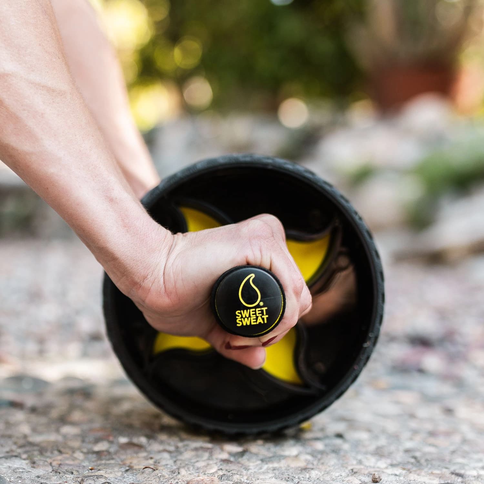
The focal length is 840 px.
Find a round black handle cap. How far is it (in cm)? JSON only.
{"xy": [248, 301], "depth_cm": 49.3}
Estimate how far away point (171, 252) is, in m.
0.509
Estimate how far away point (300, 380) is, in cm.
57.5
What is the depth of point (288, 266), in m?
0.512
